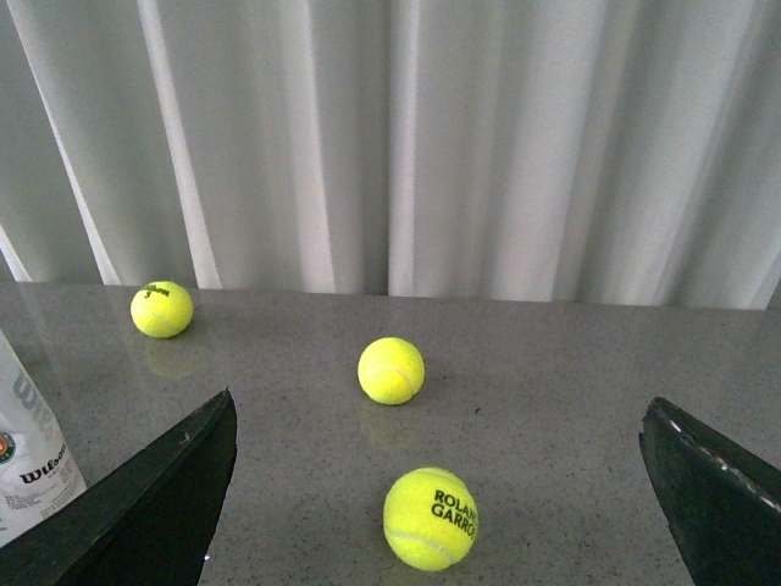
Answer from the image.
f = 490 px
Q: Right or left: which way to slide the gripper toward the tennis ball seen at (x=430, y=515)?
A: right
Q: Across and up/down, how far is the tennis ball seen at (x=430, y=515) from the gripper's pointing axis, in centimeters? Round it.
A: right 2 cm / down 22 cm
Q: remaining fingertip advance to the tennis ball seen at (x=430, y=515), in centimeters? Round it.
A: 13 cm
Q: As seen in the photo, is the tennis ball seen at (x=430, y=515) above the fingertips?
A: no
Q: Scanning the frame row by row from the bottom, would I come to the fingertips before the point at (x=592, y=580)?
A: no
